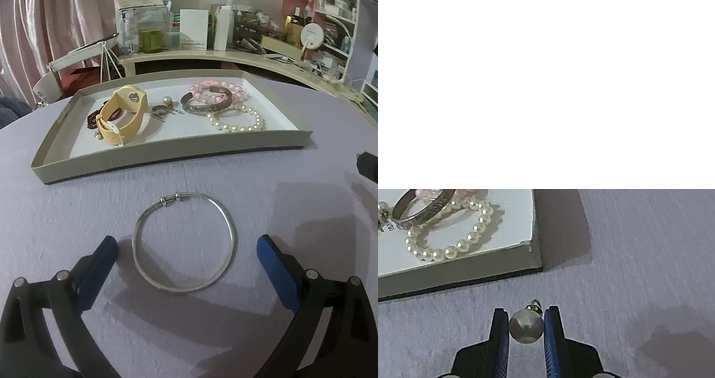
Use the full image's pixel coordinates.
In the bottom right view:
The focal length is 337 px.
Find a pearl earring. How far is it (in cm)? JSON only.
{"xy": [525, 326], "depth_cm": 12.0}
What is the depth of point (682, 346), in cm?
15.4
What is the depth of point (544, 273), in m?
0.21
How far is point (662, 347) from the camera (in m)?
0.16
